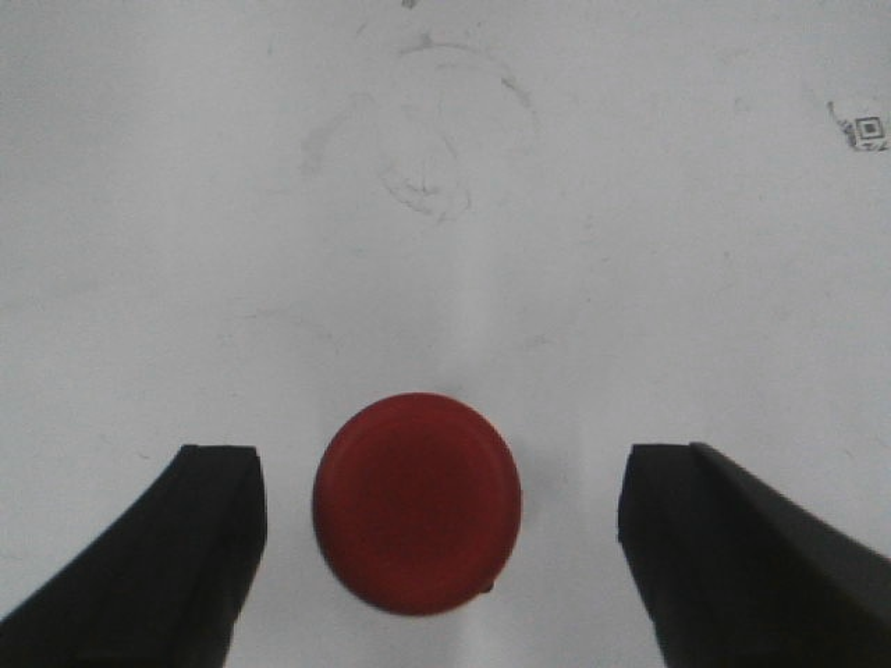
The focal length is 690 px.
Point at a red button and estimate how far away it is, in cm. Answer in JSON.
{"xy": [419, 503], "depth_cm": 14.9}
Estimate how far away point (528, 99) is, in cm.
23.5
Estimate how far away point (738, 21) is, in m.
0.237
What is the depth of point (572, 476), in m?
0.196
